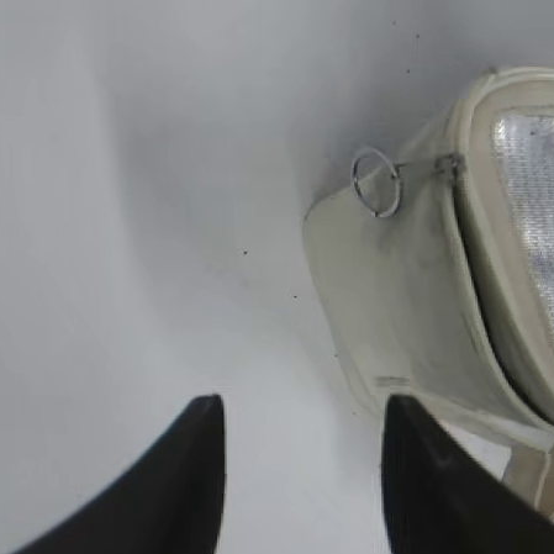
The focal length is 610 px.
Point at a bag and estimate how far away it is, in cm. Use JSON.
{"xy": [501, 274], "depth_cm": 21.3}
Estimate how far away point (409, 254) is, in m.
0.24
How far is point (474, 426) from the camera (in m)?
0.27
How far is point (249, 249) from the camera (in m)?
0.33
